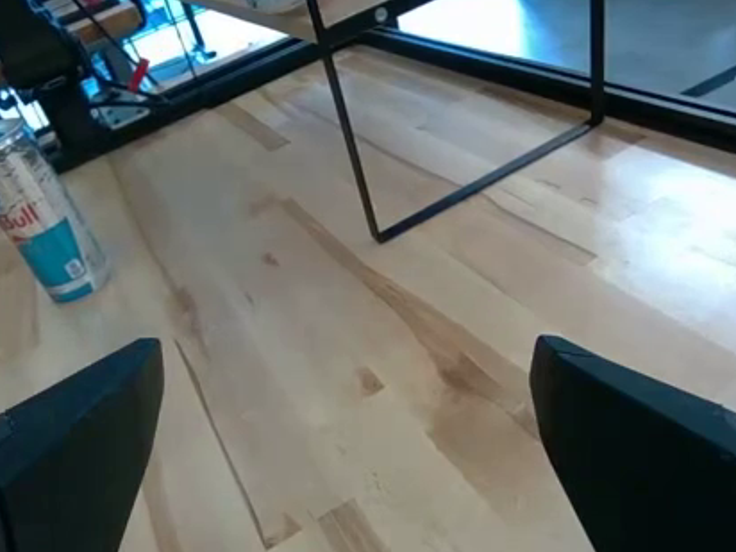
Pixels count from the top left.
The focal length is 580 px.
### depth of point column 49, row 427
Reply in plain English.
Around 6.5 cm.

### Measure how far point column 54, row 301 and point column 183, row 104 are from each other. Reply in plain English.
About 35.1 cm.

### Estimate how far from the lens point column 54, row 301 is. Reply in plain English.
Estimated at 43.7 cm.

### How far is point column 258, row 481 from me, looking through this camera? Reply in plain English.
Depth: 27.4 cm.

### What's the z-distance of point column 183, row 104 from the camera? Reply in plain English.
About 69.8 cm.

### Can you measure point column 49, row 427 to point column 283, row 145? Reply in plain English.
They're about 52.3 cm apart.

### What is the depth value of point column 283, row 145? Reply in plain English.
56.4 cm from the camera.

### What's the z-distance of point column 622, row 11 from the camera? Reply in plain English.
It's roughly 221.8 cm from the lens.

